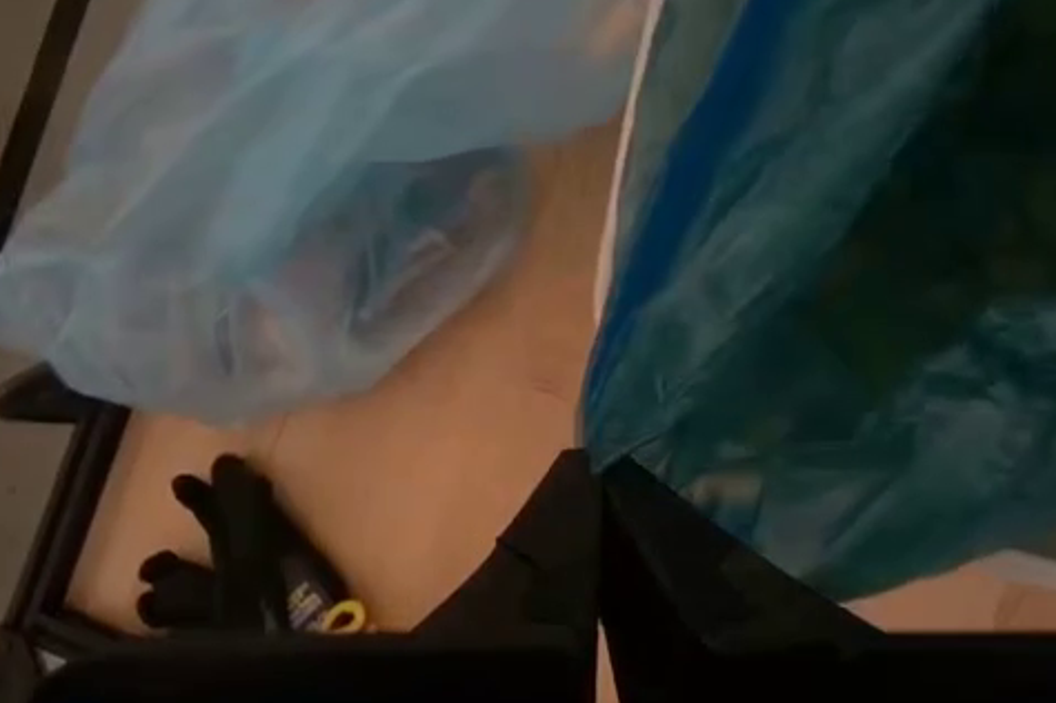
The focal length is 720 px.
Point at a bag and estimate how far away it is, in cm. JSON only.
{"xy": [276, 223], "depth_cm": 33.9}
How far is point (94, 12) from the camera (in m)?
1.499
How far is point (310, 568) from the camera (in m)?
0.421
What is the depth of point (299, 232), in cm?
35.0
